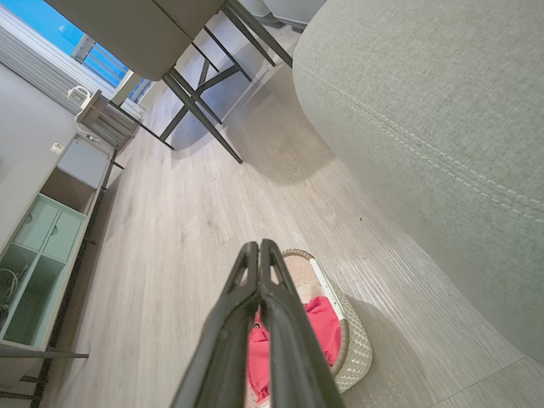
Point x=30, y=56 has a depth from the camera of 268.9 cm.
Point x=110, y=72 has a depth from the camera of 315.1 cm.
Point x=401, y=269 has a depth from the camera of 51.3 cm.
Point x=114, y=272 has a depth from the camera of 146.1 cm.
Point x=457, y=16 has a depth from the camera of 23.3 cm.
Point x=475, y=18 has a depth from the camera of 22.0 cm.
